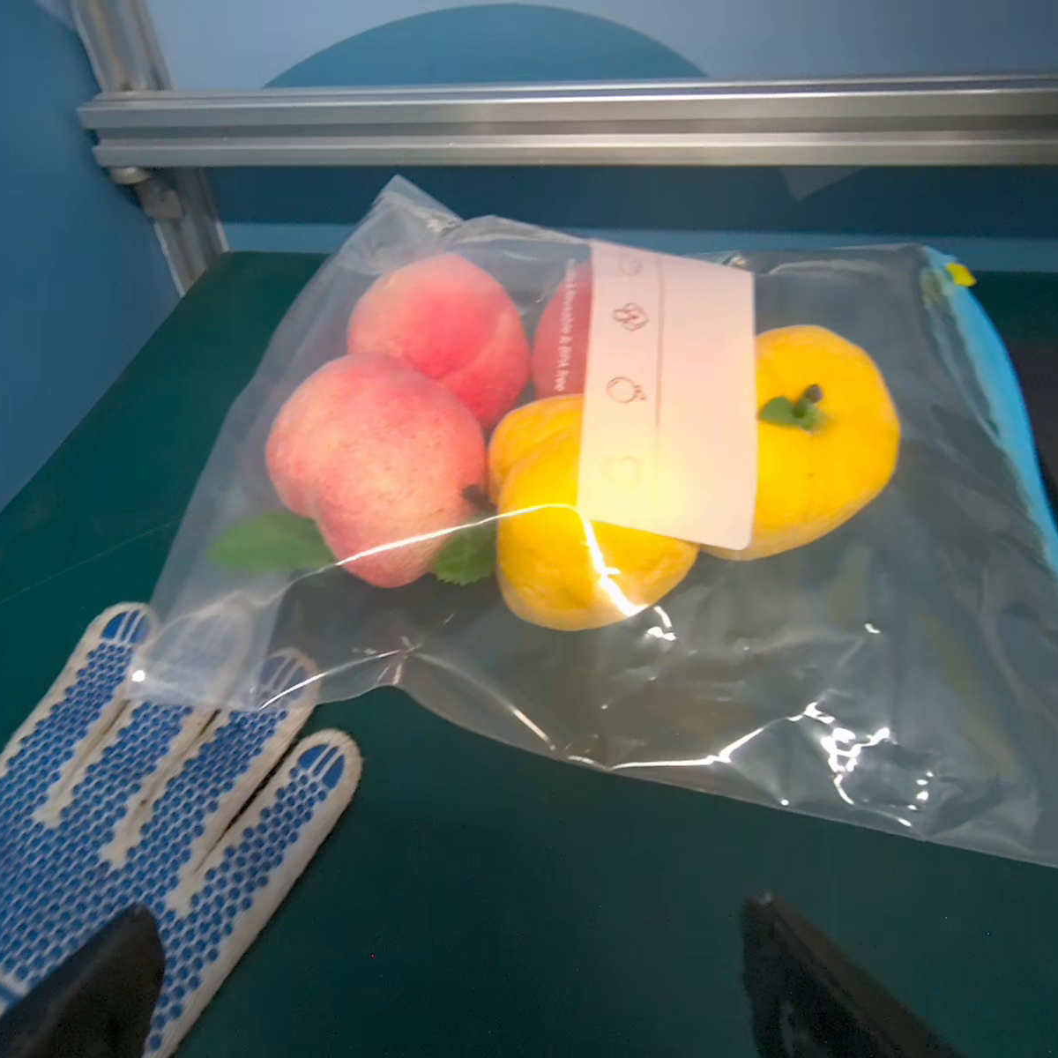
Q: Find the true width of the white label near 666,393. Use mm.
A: I'd put it at 48 mm.
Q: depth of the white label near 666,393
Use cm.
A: Depth: 16.3 cm.
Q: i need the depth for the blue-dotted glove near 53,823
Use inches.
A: Maybe 7.3 in.
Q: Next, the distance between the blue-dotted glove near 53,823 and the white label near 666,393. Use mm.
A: Somewhere around 220 mm.
